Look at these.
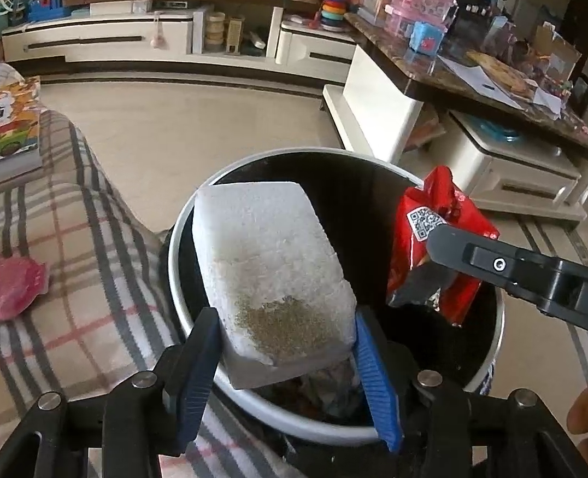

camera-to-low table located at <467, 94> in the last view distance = 0.705 m.
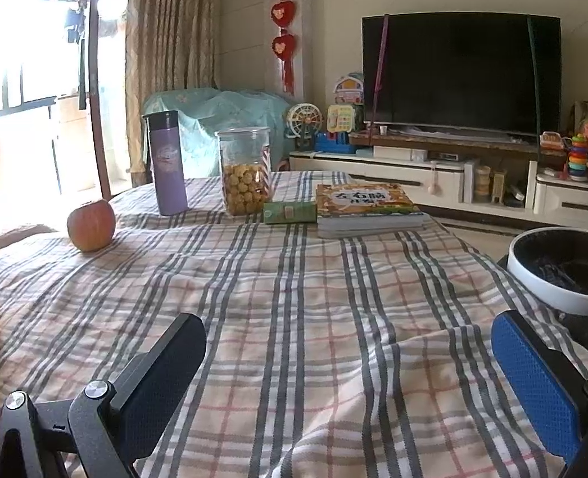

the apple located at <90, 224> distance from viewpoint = 0.502 m.
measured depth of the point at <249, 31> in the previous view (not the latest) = 1.435 m.
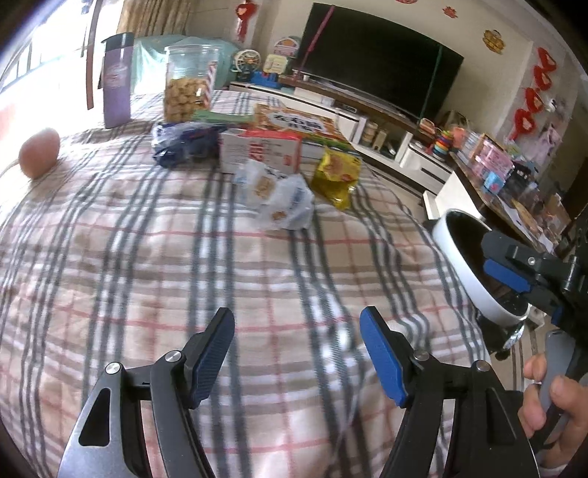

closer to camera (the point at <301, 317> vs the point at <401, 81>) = The point at <301, 317>.
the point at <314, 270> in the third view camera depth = 0.183 m.
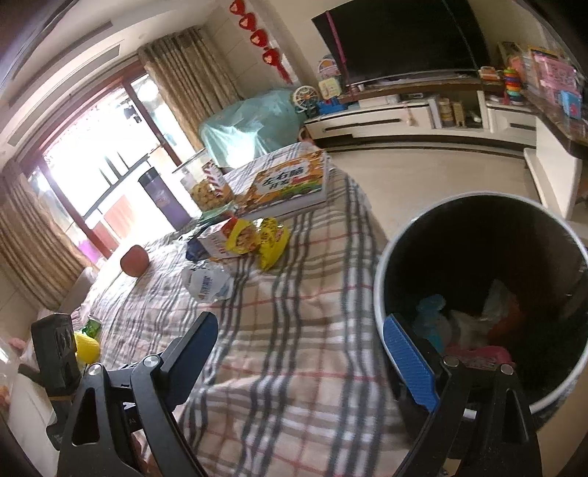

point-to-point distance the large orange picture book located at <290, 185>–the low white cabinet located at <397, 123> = 1.438 m.
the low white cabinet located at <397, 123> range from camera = 1.313 m.
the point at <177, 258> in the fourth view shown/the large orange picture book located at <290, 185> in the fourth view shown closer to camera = The large orange picture book located at <290, 185> in the fourth view shown.
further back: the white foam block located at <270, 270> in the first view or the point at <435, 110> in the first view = The point at <435, 110> in the first view.
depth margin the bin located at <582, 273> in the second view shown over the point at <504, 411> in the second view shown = 0.153 m.
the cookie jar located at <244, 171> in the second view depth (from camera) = 0.602 m.
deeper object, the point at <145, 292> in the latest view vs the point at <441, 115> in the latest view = The point at <441, 115> in the latest view.
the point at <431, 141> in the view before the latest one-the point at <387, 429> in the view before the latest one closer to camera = The point at <387, 429> in the view before the latest one.
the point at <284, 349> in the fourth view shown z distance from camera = 0.190 m.
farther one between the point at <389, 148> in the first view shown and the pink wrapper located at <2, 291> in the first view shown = The point at <389, 148> in the first view shown.
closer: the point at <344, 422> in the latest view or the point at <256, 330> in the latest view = The point at <344, 422> in the latest view.
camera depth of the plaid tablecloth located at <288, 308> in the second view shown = 0.340 m.
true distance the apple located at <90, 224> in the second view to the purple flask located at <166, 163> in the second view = 0.192 m.
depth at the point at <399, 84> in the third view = 1.264 m.
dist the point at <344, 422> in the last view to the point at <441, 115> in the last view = 1.682 m.
